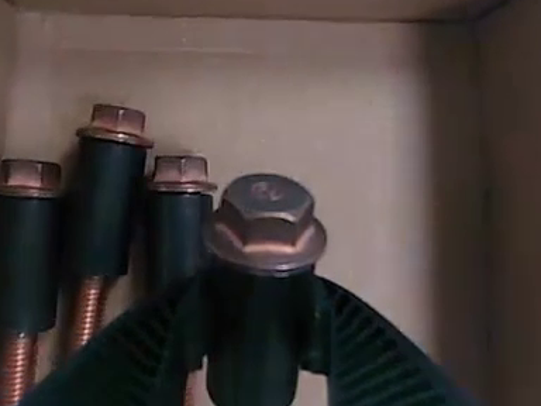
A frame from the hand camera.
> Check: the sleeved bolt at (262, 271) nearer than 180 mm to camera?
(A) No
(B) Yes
B
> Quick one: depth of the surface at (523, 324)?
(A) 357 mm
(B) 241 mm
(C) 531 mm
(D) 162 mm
D
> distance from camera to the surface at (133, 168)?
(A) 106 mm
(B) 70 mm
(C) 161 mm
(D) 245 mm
C
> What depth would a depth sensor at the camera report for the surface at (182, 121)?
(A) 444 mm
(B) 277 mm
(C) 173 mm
C
